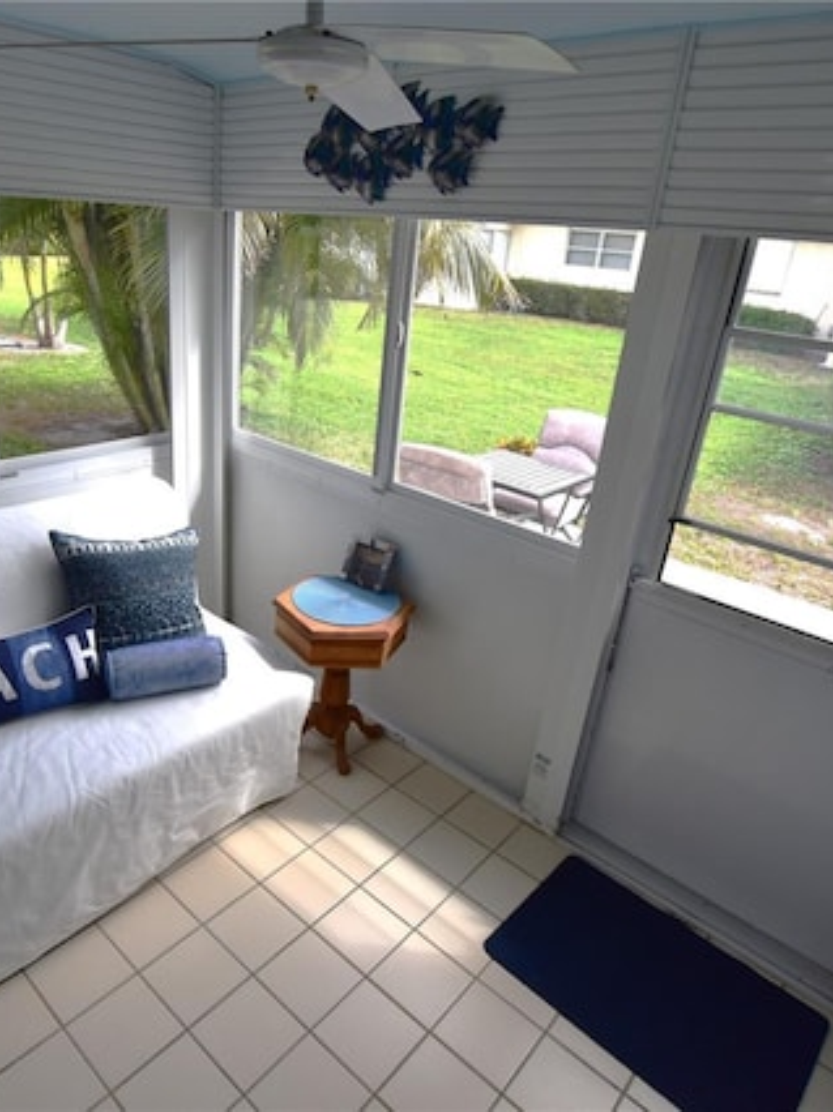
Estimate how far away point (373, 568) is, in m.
2.750
